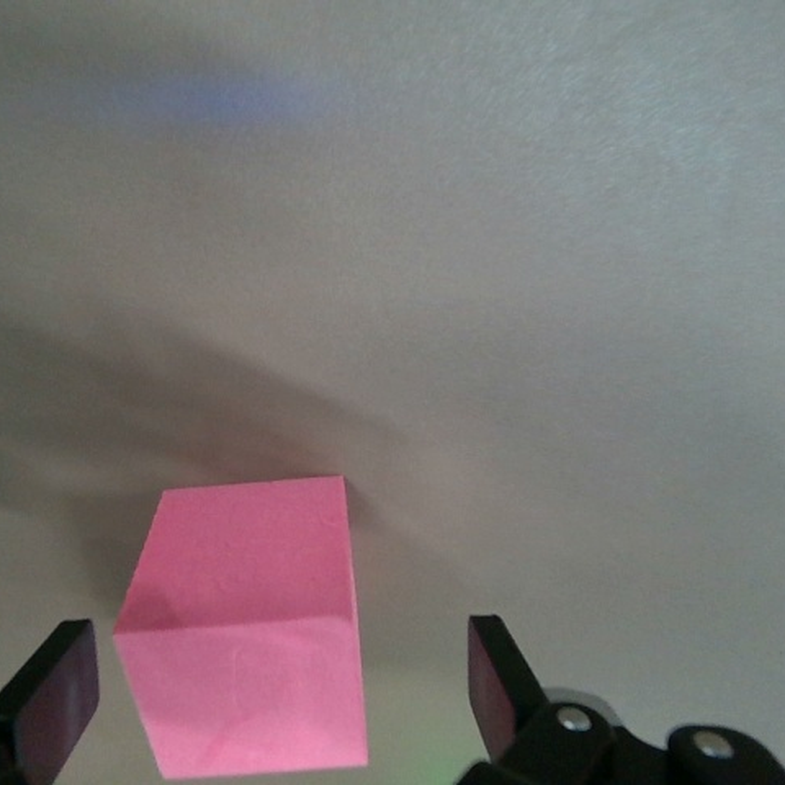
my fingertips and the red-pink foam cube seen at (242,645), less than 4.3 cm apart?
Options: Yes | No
Yes

